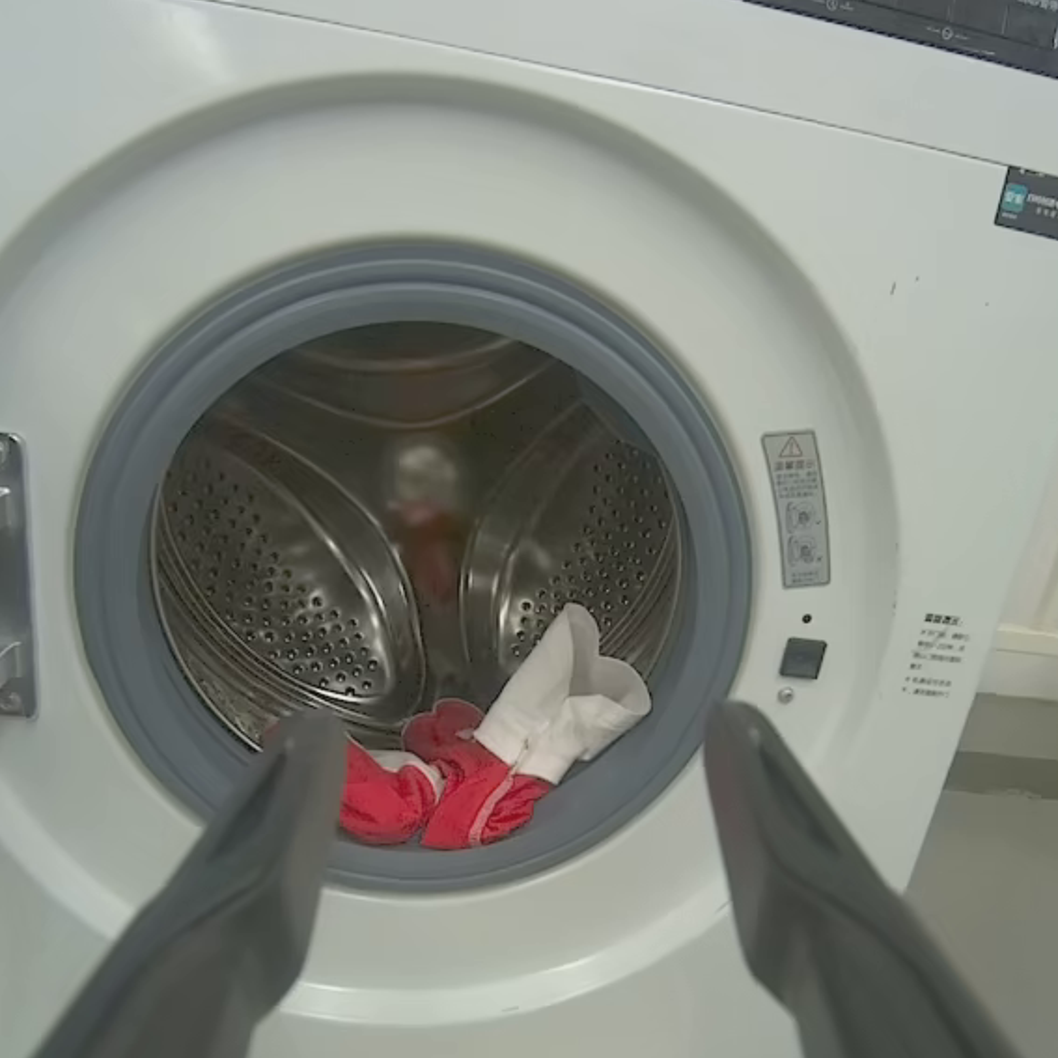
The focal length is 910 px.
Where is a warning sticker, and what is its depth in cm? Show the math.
Location: (795, 474)
Edges: (788, 432), (811, 584)
Apparent span = sqrt((811 - 788)^2 + (584 - 432)^2) = 154 px
Real span ≈ 8.0 cm
Depth = focal length * real span / apparent span = 910 * 8.0 / 154 = 47.3 cm
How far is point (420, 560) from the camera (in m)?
0.82
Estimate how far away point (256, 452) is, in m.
0.78
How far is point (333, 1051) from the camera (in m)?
0.53
